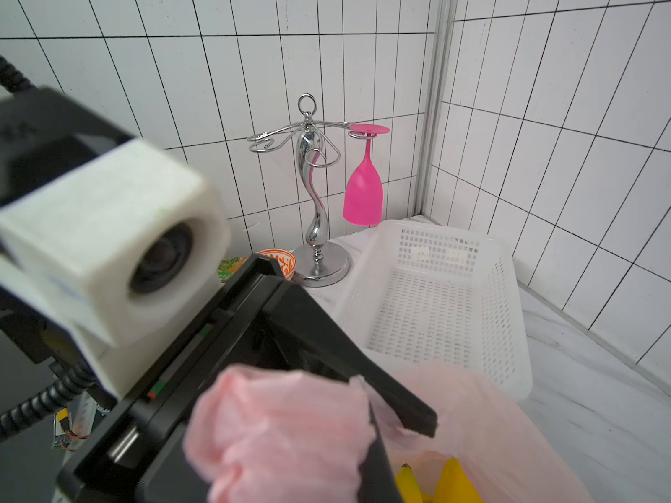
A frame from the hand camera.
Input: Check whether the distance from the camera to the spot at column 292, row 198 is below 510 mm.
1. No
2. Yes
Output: 1
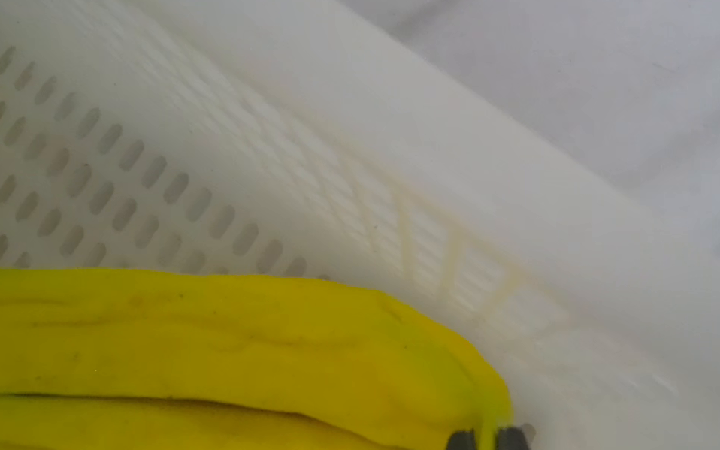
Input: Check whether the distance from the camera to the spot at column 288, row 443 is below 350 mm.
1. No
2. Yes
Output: 2
